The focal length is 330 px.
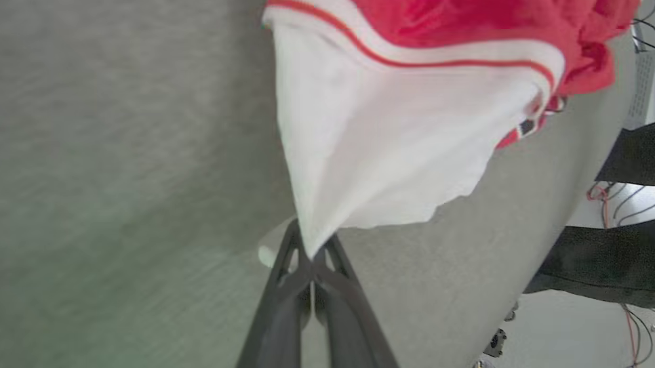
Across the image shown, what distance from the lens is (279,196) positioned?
15.4cm

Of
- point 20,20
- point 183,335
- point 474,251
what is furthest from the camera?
point 474,251

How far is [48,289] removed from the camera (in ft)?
0.35

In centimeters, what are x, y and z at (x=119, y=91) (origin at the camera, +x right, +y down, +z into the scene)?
(-7.6, -3.4, 11.7)

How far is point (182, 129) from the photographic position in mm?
129

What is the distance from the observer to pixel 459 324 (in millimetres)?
258

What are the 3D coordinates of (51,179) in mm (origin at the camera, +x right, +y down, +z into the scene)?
(-93, -1, 105)

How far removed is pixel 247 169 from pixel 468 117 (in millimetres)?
100

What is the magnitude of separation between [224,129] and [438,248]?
0.542 feet

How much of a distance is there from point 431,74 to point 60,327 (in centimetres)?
17.6

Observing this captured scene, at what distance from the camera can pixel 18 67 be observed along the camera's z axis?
0.10m

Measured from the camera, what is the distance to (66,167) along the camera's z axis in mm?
108

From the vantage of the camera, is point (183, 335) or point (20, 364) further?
point (183, 335)

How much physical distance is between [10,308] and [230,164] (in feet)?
0.29

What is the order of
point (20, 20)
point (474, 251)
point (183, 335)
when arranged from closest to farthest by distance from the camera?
point (20, 20), point (183, 335), point (474, 251)

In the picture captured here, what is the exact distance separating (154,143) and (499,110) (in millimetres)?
150

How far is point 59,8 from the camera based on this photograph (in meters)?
0.11

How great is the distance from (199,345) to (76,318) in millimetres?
47

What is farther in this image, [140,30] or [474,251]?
[474,251]

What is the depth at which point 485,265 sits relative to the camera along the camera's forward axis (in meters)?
0.27

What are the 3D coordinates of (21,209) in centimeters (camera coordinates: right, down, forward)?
(-10.0, 0.8, 10.1)

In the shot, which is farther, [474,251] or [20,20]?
[474,251]

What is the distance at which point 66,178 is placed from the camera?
0.354ft
